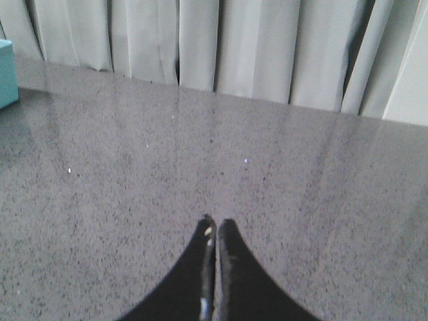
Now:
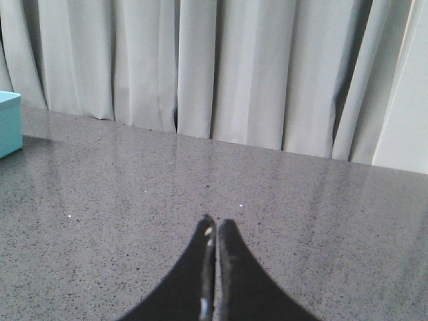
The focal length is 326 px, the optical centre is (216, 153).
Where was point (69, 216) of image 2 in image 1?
[69, 170]
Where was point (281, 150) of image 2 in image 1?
[289, 103]
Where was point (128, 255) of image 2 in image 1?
[130, 209]
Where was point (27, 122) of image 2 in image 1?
[23, 74]
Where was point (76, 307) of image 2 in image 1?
[78, 261]
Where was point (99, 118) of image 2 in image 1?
[98, 69]
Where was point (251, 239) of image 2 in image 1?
[256, 195]
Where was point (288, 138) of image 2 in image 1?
[296, 91]
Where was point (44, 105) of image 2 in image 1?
[39, 56]
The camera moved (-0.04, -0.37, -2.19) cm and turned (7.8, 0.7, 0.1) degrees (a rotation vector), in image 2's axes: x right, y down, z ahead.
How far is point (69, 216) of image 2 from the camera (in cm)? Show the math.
In image 1: (69, 170)
Lens distortion: small
Without the rotation = (69, 170) rotated by (-7.8, -0.7, -0.1) degrees = (62, 216)
Disparity in x = 62 - 69 = -7 px, too small to triangulate
Depth by eye ≈ 45.9 cm
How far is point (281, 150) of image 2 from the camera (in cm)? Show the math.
In image 1: (289, 103)
Lens distortion: small
Without the rotation = (289, 103) rotated by (-7.8, -0.7, -0.1) degrees = (284, 148)
Disparity in x = 284 - 281 = 3 px, too small to triangulate
Depth by eye ≈ 75.2 cm
